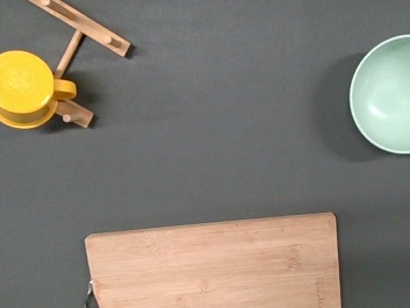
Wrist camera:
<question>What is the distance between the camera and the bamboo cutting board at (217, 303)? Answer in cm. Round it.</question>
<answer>That's 60 centimeters.</answer>
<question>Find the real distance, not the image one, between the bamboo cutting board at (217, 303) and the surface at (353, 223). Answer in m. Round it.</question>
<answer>About 0.21 meters apart.</answer>
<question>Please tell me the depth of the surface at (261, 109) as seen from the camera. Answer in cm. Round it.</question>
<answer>Approximately 57 centimeters.</answer>
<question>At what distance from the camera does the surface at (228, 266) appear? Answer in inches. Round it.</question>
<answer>Looks like 23 inches.</answer>
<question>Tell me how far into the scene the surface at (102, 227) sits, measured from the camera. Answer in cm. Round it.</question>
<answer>I'd estimate 61 centimeters.</answer>
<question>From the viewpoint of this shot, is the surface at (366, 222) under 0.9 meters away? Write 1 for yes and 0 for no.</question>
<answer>1</answer>
